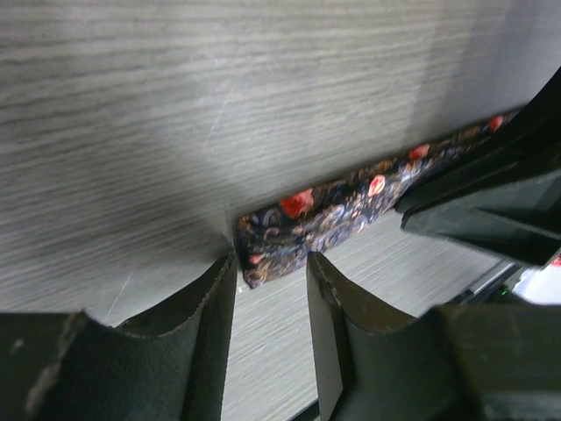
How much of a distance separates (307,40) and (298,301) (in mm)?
139

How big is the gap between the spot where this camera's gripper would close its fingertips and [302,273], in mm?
47

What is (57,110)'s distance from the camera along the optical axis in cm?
8.8

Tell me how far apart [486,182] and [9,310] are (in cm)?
21.1

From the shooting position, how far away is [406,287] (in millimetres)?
297

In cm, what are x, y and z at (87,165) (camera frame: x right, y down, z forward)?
(-5.6, -1.4, 9.9)

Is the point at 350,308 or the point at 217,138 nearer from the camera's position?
the point at 350,308

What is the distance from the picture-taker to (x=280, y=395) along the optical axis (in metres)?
0.25

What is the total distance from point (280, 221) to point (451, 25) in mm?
130

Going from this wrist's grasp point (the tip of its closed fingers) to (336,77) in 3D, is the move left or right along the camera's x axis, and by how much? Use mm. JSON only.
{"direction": "right", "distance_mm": 26}

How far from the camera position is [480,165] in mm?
193

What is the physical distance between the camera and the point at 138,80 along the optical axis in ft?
0.32

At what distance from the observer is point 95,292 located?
0.392ft

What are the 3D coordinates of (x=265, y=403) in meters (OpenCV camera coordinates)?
(-0.011, 0.134, 0.240)

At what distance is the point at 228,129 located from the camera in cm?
12.1

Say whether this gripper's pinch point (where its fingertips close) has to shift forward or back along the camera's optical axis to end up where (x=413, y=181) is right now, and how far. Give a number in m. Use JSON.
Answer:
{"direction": "forward", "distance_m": 0.046}

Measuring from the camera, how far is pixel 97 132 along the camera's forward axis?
9.6cm

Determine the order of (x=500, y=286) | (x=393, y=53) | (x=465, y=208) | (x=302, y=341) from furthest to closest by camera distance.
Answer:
(x=500, y=286) → (x=302, y=341) → (x=465, y=208) → (x=393, y=53)

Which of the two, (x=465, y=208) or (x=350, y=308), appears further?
(x=465, y=208)

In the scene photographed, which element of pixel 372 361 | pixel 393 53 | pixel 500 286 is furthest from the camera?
pixel 500 286

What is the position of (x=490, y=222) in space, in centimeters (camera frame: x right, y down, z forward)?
(11.6, 0.5, 18.9)

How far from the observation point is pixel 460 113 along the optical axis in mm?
214

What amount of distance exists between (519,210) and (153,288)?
187 millimetres

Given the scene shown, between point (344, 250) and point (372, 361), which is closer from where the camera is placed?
point (372, 361)

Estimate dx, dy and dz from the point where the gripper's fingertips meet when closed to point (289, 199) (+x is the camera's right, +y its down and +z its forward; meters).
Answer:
(0.007, -0.024, 0.005)

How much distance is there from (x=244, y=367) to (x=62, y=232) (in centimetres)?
13.6
